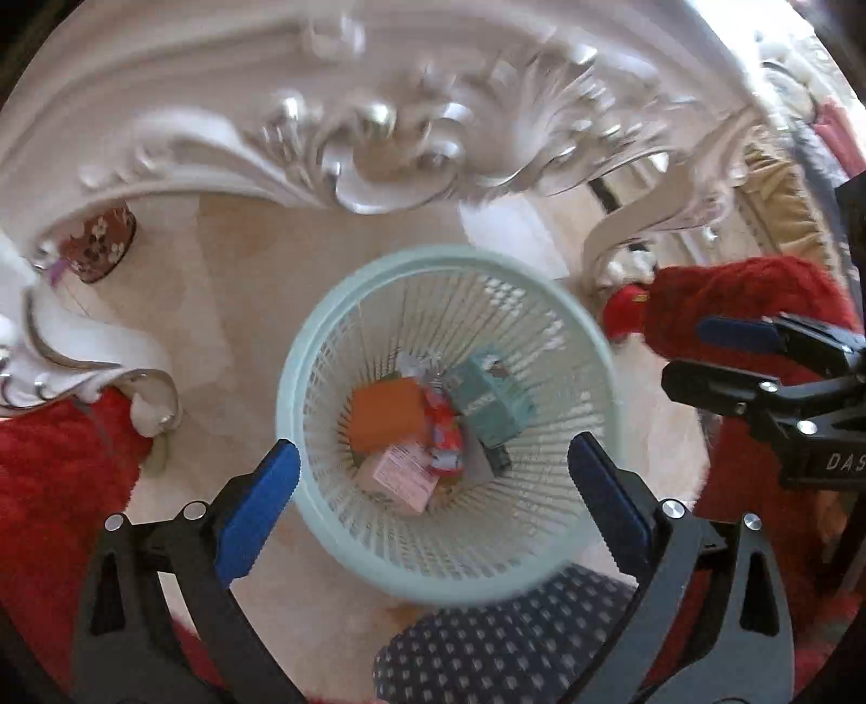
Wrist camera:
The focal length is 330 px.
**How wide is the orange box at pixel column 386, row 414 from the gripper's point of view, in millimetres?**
~69 millimetres

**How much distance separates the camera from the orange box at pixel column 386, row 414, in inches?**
~11.6 inches

